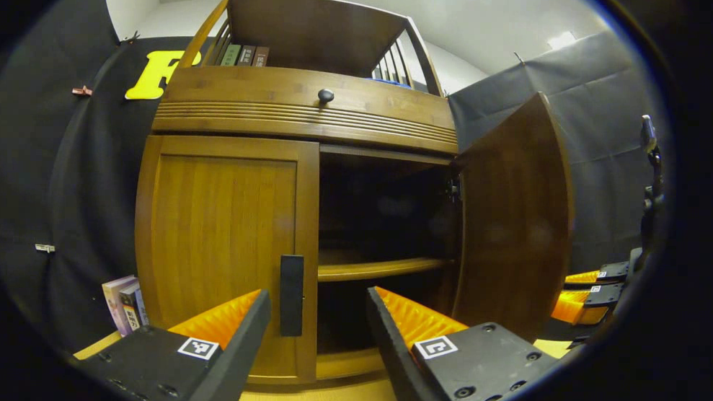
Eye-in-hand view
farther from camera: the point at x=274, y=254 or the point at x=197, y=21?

point at x=197, y=21

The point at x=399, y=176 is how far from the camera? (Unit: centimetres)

60.2

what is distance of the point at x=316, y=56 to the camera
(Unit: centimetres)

70.6

